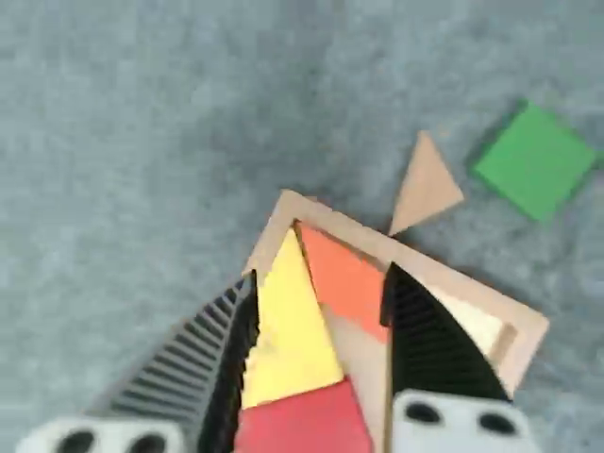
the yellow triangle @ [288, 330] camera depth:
7 in
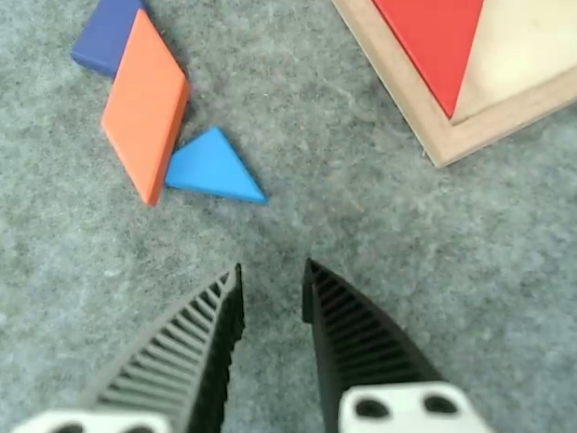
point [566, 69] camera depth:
6 in
